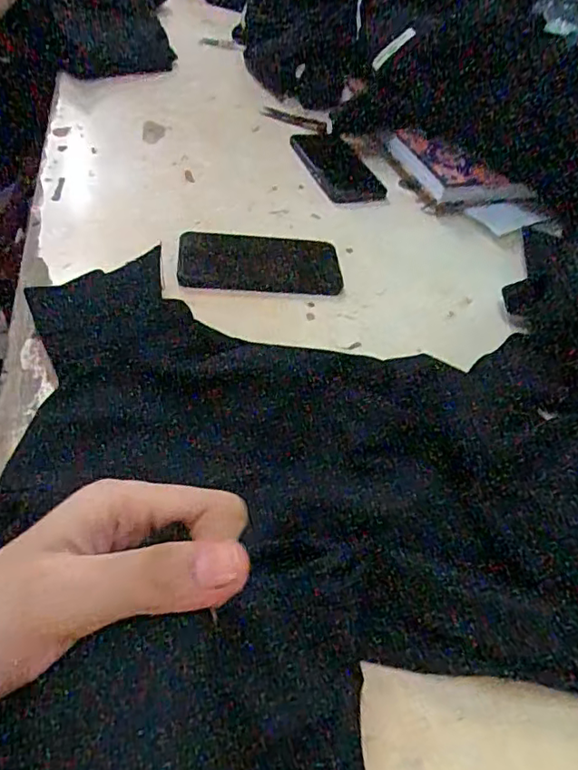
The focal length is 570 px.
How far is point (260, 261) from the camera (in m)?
0.58
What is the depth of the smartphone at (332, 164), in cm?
75.8
